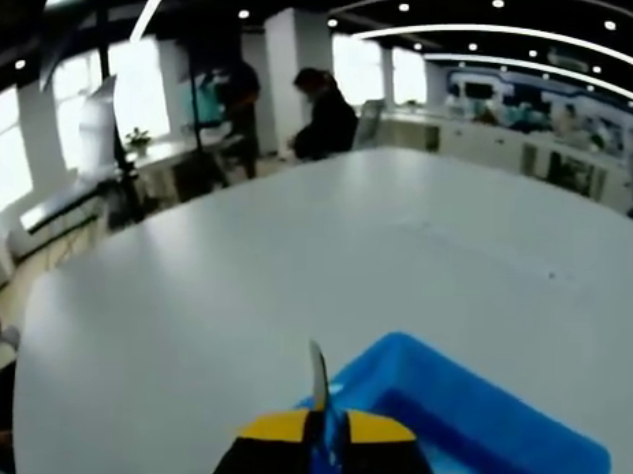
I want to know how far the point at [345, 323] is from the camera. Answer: about 25.3 cm
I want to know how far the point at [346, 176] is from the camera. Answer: about 68.9 cm
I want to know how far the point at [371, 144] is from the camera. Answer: about 181.1 cm
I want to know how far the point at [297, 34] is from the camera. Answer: about 299.9 cm
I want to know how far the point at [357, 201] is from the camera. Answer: about 53.3 cm
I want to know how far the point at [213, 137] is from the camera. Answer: about 195.6 cm
